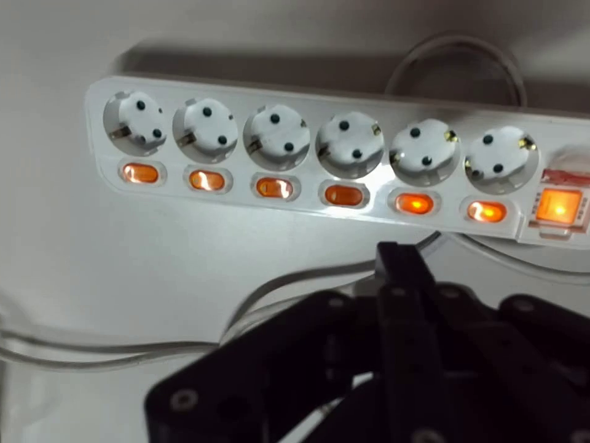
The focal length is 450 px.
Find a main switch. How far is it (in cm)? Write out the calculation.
Position in the image: (559, 206)
Endpoints: (539, 202), (579, 210)
Apparent size = √((579 - 539)² + (210 - 202)²) = 41 px
Real size ≈ 2.3 cm
Distance from the camera = focal length × real size / apparent size = 450 × 2.3 / 41 = 25.2 cm
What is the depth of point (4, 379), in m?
0.40
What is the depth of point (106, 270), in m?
0.35
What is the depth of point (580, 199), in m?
0.26
